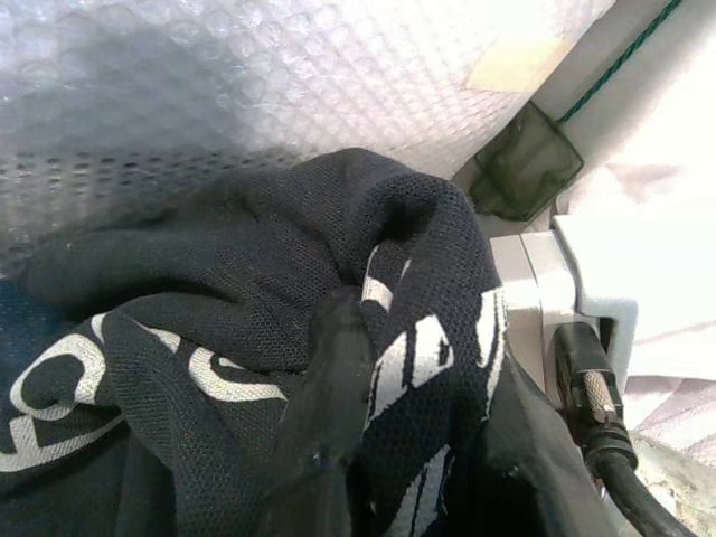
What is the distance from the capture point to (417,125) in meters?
0.235

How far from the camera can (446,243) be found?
0.068 m

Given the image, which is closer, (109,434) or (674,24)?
(109,434)

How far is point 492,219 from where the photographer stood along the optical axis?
0.455 metres

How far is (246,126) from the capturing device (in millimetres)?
166

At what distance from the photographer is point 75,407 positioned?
0.357 feet

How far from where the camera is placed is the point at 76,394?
0.103 meters

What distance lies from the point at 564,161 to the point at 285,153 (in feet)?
0.968

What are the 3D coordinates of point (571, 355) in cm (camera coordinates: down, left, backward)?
(2.1, -5.0, -10.9)

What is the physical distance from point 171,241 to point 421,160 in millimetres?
179

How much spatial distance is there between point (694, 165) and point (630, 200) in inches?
1.84

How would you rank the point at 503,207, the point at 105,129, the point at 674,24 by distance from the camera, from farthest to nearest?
the point at 503,207 > the point at 674,24 > the point at 105,129

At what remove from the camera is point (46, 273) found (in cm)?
15.2

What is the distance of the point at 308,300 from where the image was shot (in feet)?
0.340

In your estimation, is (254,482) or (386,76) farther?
(386,76)

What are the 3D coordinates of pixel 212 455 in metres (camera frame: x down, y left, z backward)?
(0.035, 0.027, -0.083)

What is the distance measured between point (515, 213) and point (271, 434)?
0.395 meters

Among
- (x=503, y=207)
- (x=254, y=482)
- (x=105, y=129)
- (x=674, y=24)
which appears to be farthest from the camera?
(x=503, y=207)

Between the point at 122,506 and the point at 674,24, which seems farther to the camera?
the point at 674,24

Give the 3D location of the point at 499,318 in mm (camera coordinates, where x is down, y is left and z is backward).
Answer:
(7, -19, -63)

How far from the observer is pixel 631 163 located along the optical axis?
35.7cm

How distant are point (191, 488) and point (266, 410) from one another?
0.019 meters

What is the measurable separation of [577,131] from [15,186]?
15.57 inches
